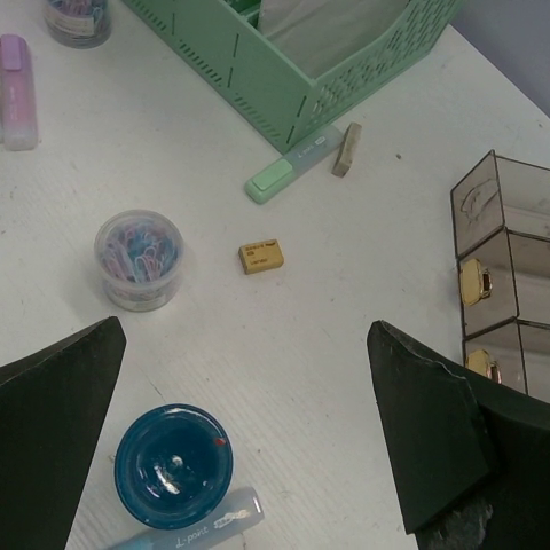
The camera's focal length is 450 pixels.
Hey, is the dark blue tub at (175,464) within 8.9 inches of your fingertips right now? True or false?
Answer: true
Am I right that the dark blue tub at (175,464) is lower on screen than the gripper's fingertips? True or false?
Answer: true
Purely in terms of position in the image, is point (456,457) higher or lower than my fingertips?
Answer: lower
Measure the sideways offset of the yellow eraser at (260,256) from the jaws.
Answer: right by 0.1 inches
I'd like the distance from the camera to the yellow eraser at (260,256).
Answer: 14.4 inches
